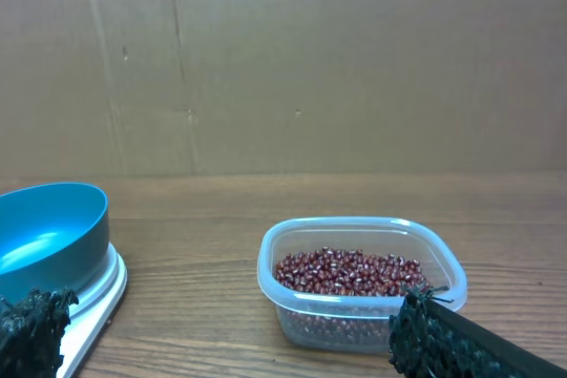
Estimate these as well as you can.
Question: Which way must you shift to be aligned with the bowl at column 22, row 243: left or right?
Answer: The answer is left.

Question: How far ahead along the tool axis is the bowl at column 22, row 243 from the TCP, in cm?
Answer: That'd be 25.1 cm.

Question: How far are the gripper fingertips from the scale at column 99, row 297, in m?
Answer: 0.277 m from the fingertips.

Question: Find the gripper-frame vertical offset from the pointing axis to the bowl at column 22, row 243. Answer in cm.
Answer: In gripper coordinates, the vertical correction needed to align with the bowl at column 22, row 243 is 14.7 cm down.

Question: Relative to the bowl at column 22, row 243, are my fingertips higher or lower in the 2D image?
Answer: The fingertips are lower in the 2D image.

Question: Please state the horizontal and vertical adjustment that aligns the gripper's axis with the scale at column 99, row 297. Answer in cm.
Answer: It's 13.3 cm to the left and 16.2 cm down in the gripper's frame.

